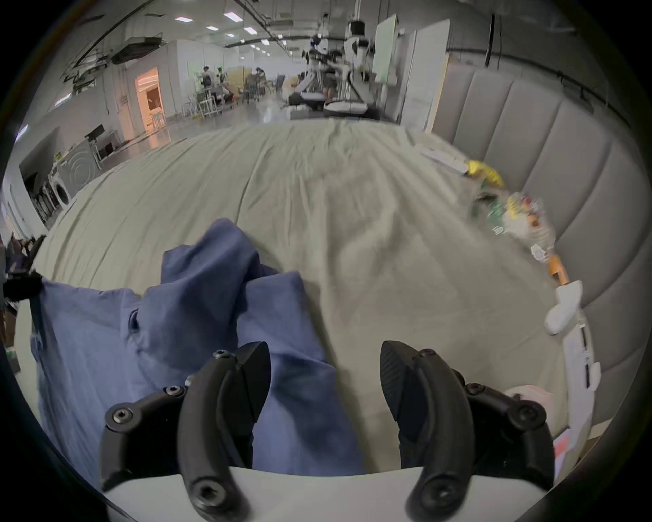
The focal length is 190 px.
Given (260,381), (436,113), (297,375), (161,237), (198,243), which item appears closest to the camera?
(260,381)

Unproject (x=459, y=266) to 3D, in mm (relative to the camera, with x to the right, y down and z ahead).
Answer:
(150, 6, 183)

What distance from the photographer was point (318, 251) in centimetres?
18.2

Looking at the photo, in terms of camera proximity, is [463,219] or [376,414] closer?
[376,414]

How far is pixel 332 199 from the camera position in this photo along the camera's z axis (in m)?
0.23

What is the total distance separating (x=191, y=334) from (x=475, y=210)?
408mm

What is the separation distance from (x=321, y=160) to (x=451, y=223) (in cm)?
22.9

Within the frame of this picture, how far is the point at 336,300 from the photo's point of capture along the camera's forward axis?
0.15 m

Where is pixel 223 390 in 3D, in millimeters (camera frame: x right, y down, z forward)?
(-39, 49, 56)

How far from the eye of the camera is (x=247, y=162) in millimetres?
288

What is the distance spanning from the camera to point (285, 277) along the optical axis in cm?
14.9

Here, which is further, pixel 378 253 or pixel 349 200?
pixel 349 200

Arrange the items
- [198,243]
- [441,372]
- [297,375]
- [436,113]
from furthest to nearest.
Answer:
[436,113]
[198,243]
[297,375]
[441,372]

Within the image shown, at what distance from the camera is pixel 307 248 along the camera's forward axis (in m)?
0.18

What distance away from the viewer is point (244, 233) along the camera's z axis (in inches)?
6.71

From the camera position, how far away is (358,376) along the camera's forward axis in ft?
0.39

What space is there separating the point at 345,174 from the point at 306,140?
0.571 ft

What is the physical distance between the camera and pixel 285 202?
0.22m

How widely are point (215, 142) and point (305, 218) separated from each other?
38.2cm

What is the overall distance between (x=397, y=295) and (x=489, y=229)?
22.7 centimetres

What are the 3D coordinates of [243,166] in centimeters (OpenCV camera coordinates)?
(-13.8, -15.9, 27.8)

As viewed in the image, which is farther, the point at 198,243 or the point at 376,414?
the point at 198,243

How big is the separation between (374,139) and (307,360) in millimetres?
490
